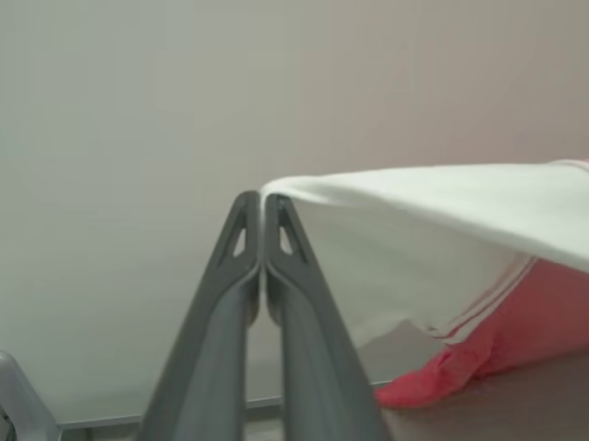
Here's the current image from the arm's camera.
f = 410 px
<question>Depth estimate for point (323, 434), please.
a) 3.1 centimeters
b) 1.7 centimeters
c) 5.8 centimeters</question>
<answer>c</answer>
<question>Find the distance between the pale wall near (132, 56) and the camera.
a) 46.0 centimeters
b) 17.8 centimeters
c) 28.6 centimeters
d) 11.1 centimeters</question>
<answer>c</answer>
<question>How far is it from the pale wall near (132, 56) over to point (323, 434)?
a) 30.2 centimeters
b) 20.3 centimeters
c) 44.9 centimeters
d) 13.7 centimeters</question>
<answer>a</answer>
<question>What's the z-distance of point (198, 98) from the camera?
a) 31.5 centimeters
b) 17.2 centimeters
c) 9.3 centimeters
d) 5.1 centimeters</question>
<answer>a</answer>
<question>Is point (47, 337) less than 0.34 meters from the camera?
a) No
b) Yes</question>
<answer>a</answer>
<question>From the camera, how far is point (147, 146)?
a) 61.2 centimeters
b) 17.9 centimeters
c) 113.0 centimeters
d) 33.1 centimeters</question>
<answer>d</answer>
